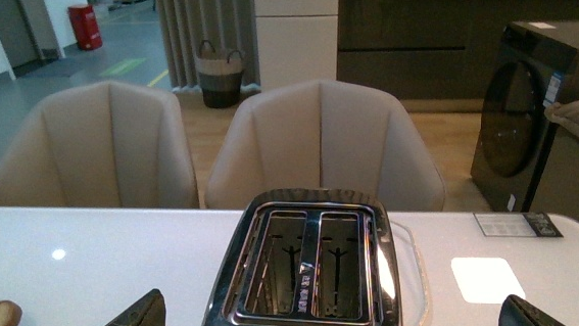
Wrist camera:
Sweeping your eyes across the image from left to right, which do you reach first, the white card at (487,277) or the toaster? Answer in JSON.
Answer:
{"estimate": "the toaster"}
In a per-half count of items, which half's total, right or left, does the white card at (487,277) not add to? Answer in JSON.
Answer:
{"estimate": "left"}
